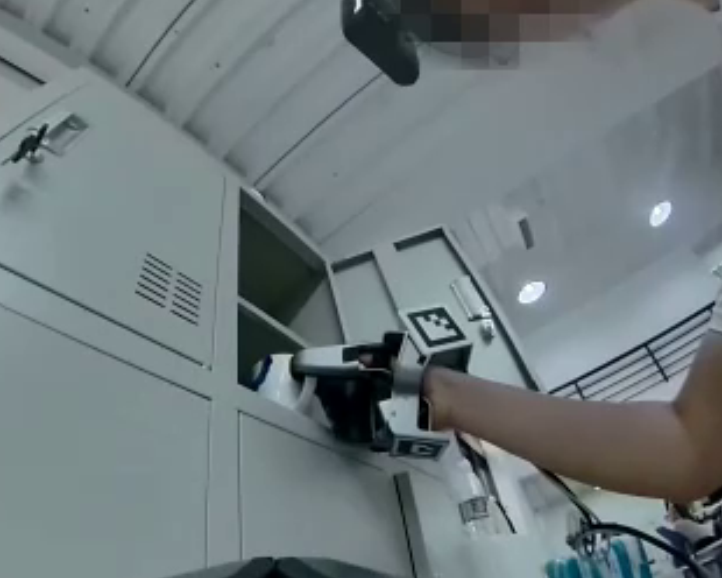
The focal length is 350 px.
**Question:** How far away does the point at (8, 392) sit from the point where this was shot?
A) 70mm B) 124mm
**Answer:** B) 124mm

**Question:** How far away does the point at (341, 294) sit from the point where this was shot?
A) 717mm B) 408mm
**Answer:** A) 717mm

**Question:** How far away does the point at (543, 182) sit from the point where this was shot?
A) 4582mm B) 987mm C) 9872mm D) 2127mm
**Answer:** A) 4582mm

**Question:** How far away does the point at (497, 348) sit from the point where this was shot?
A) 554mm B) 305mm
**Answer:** A) 554mm

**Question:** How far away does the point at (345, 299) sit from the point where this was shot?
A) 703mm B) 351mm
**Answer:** A) 703mm

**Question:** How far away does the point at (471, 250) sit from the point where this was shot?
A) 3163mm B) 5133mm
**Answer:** B) 5133mm

